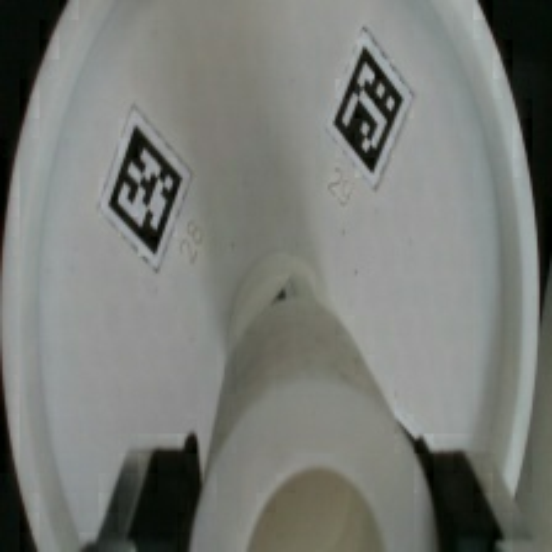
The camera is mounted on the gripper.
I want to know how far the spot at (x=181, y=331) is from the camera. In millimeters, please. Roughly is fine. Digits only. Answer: 157
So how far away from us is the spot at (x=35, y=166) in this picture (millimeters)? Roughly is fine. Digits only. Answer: 144
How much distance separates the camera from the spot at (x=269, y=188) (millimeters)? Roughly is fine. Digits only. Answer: 152
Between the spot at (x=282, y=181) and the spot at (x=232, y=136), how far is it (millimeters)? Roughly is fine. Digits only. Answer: 21
